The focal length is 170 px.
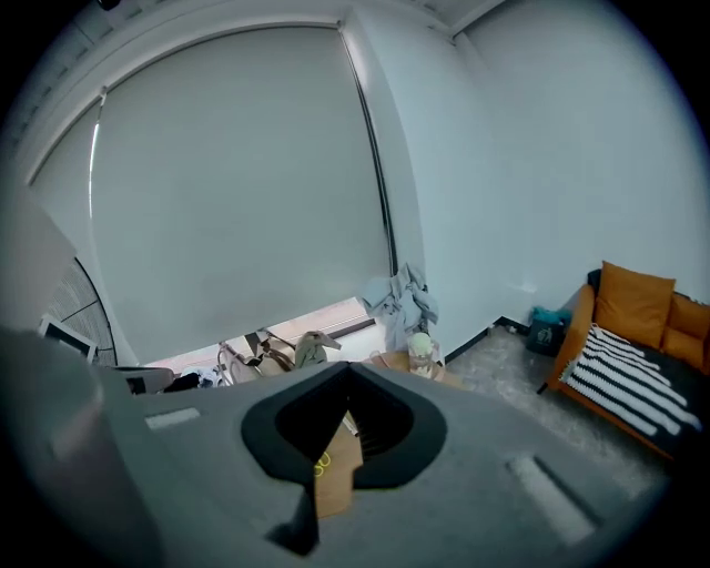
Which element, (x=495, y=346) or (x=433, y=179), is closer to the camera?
(x=433, y=179)

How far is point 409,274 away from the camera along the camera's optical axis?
0.802 metres

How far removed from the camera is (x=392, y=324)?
28.42 inches

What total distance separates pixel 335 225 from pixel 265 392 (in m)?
0.850

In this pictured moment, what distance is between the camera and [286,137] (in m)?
0.641

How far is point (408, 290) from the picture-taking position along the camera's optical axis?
0.734m

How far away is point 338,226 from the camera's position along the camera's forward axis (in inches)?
33.64

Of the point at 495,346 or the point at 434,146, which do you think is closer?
the point at 434,146

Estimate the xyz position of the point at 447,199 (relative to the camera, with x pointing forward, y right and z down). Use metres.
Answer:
(0.729, 0.489, -0.403)

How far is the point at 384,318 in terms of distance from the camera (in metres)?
0.793

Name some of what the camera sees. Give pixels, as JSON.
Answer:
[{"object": "scissors", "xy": [323, 465]}]

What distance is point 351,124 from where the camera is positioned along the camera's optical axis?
2.397 feet

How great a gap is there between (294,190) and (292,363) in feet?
2.713

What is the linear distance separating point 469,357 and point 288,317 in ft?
4.283

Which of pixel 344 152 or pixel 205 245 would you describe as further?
pixel 344 152

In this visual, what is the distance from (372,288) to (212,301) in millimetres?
797

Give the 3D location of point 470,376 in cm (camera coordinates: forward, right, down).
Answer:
(89.5, 81.5, 66.2)

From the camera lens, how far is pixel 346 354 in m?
0.870
